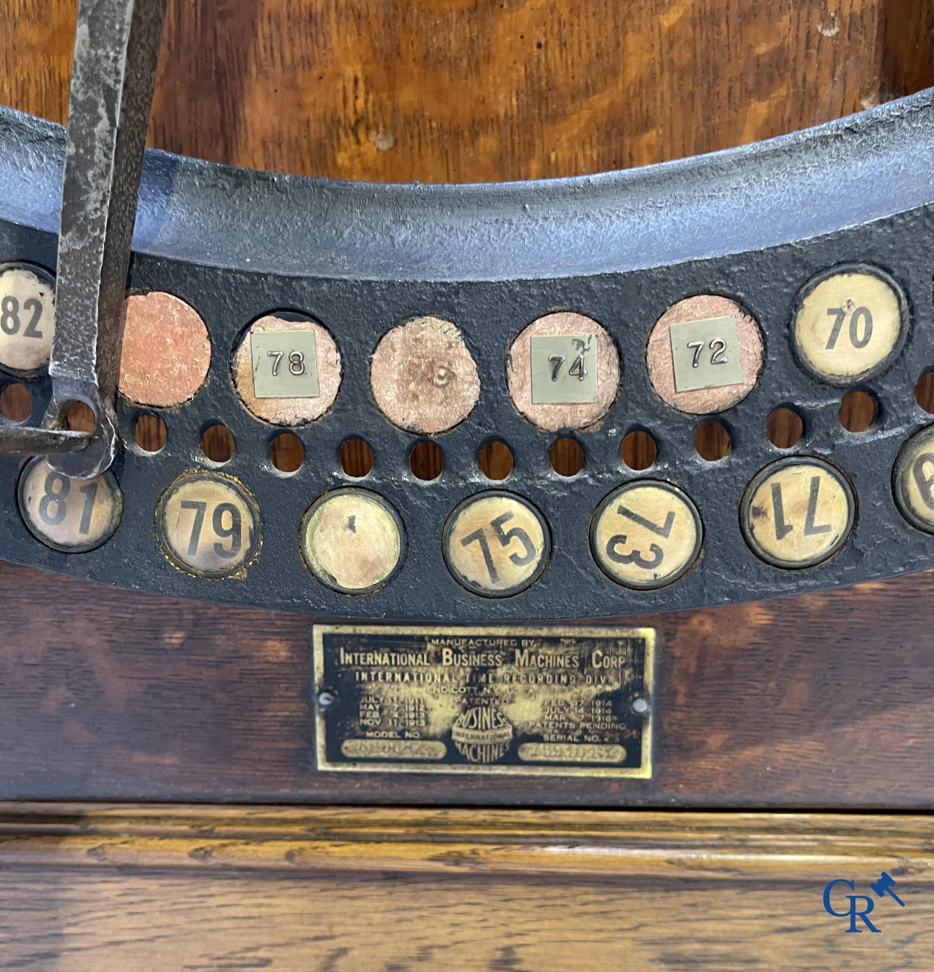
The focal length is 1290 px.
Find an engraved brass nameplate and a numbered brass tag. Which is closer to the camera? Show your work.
Engraved brass nameplate: pixel (485, 698), depth ≈ 33.1 cm
Numbered brass tag: pixel (797, 511), depth ≈ 29.1 cm
Depths: 29.1 < 33.1
Closer to the camera: numbered brass tag
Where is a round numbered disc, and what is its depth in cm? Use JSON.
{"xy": [563, 371], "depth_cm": 28.9}
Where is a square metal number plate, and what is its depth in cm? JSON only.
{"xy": [284, 364], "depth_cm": 29.2}
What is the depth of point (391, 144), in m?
0.317
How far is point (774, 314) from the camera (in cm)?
28.2
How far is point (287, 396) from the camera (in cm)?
29.3
